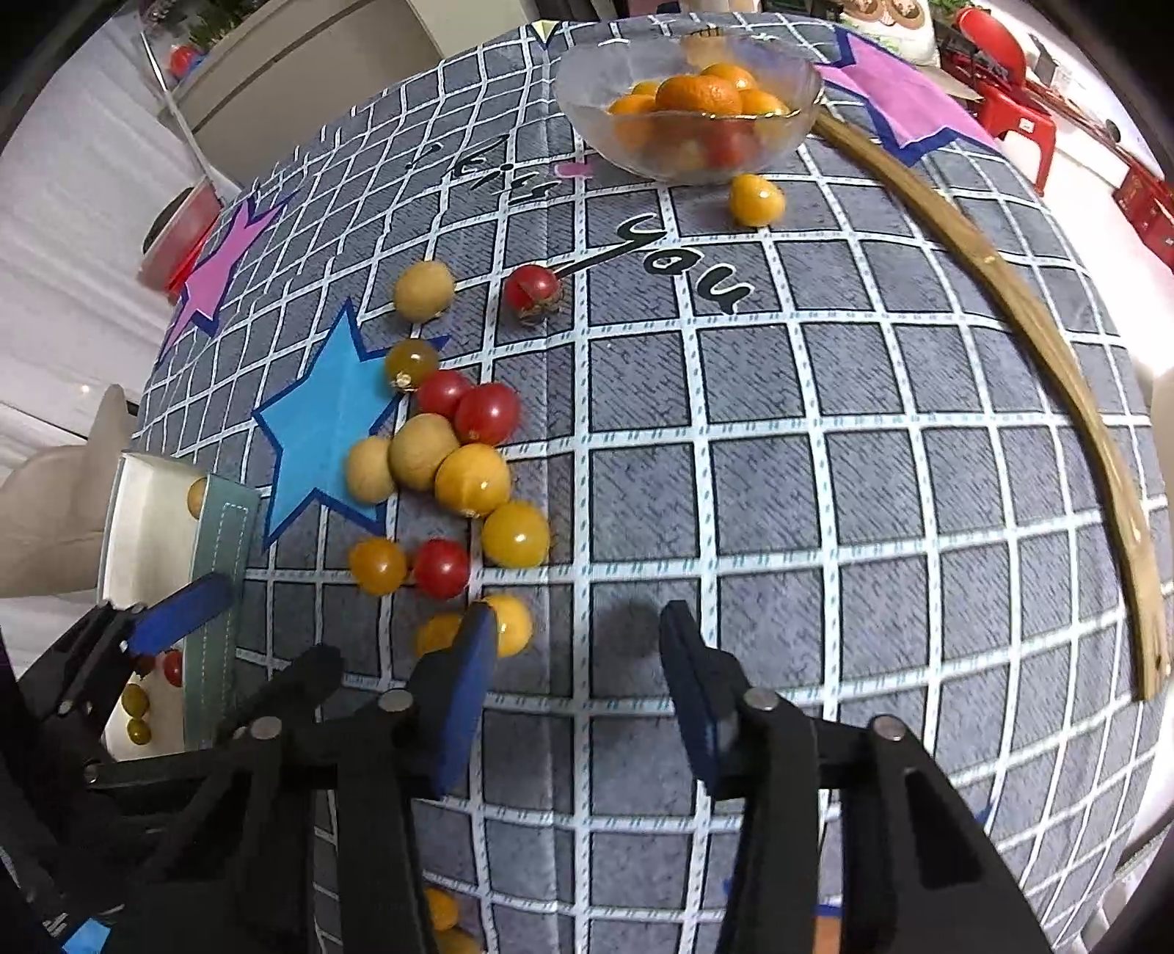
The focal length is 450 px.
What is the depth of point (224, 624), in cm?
17.2
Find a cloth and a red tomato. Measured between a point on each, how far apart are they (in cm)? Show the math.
Cloth: pixel (813, 442), depth ≈ 13.1 cm
Red tomato: pixel (491, 409), depth ≈ 14.4 cm
Difference in the image plane ≈ 10.5 cm
Depth difference = 14.4 − 13.1 = 1.3 cm
Distance = √(difference in the image plane² + depth difference²) = √(10.5² + 1.3²) = 10.6 cm
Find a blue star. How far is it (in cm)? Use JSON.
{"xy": [344, 398], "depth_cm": 18.9}
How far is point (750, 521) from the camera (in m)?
0.132
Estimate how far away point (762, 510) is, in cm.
13.1
